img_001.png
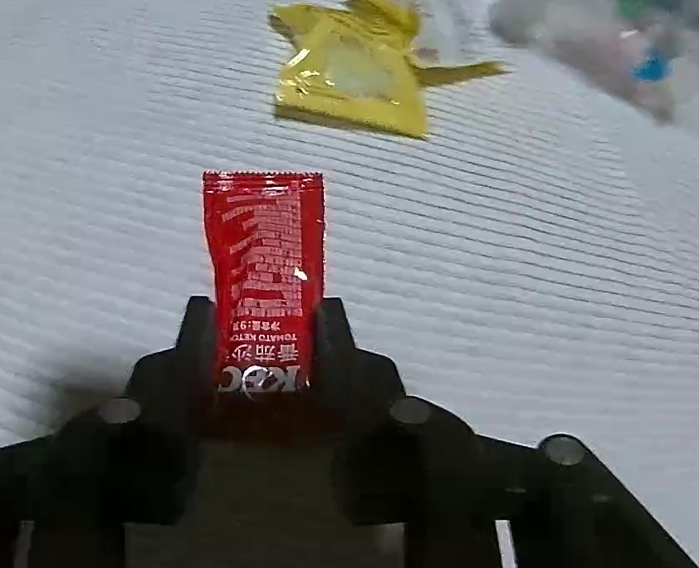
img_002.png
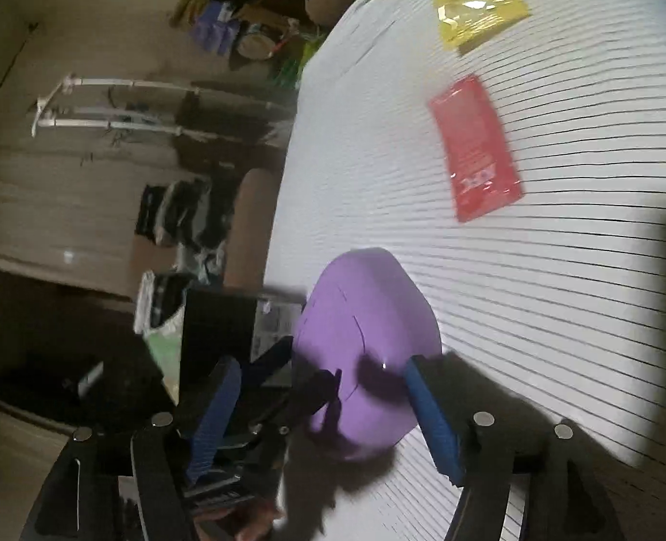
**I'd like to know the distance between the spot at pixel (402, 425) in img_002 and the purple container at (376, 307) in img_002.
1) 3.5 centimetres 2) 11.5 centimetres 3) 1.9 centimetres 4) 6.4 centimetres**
4

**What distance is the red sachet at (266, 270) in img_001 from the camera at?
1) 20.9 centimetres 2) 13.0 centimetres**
2

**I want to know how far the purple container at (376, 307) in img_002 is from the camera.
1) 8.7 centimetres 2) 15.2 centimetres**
2

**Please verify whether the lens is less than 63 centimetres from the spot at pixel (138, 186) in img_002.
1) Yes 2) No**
2

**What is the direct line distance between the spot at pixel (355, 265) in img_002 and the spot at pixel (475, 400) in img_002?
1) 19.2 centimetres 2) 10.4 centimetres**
2

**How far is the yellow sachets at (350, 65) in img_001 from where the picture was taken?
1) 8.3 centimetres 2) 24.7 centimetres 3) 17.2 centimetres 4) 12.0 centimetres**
3

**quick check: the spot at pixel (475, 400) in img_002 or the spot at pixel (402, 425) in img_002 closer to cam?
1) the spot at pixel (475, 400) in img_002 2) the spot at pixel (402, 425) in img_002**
1

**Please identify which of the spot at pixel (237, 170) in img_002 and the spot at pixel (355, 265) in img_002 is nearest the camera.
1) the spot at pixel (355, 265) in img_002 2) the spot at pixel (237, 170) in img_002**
1

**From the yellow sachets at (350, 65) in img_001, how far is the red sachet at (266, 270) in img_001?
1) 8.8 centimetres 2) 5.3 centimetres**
1

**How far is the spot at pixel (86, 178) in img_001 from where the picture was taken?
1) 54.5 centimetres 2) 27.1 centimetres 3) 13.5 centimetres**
3

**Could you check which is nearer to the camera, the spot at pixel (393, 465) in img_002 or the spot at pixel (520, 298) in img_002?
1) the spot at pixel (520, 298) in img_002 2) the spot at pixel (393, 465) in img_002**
1

